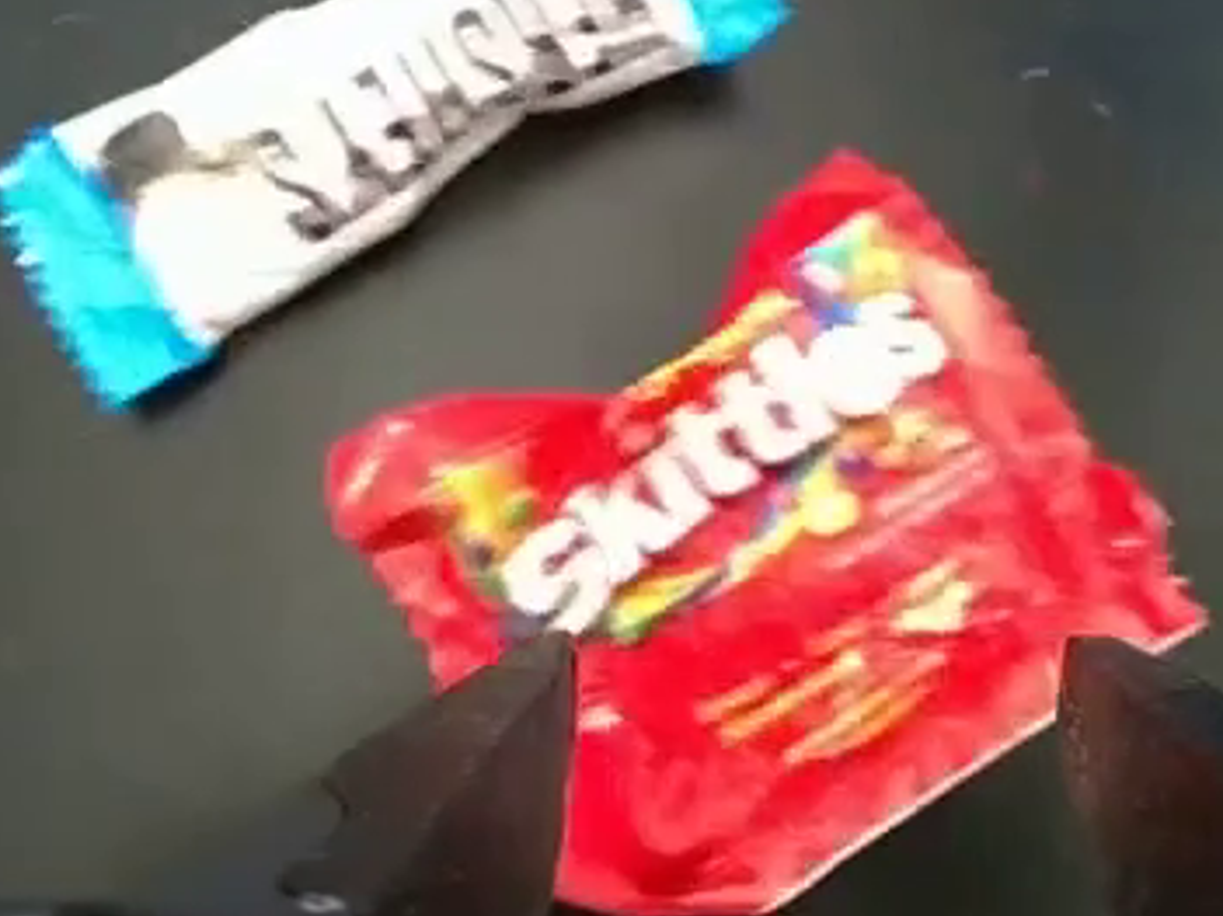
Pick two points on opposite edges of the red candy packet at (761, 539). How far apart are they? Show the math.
Actual size ~ 5.7 cm
Endpoints: (656, 367), (925, 807)
Apparent size = sqrt((925 - 656)**2 + (807 - 367)**2) = 516 px
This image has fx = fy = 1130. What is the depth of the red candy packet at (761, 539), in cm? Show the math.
Depth = focal length * actual size / apparent size = 1130 * 5.7 / 516 = 12.5 cm
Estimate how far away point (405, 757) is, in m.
0.079
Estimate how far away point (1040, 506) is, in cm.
12.7
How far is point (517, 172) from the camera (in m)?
0.143
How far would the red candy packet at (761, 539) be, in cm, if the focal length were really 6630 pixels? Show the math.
Depth = focal length * actual size / apparent size = 6630 * 5.7 / 516 = 73.2 cm
